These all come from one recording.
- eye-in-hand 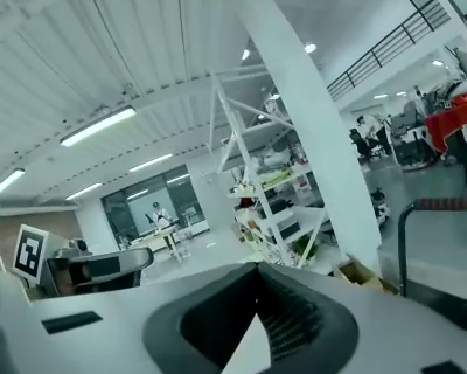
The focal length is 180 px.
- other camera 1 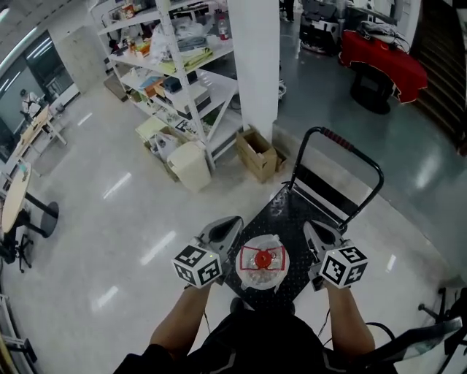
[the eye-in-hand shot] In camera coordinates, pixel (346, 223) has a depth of 3.5 ft.
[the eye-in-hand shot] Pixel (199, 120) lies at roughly 13.3 ft from the camera.
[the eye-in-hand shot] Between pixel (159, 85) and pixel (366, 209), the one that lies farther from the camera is pixel (159, 85).
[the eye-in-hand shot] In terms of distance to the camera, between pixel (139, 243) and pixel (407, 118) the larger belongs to pixel (139, 243).
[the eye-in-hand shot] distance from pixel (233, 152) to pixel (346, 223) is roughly 3.8 ft
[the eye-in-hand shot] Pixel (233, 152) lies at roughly 5.5 ft from the camera.
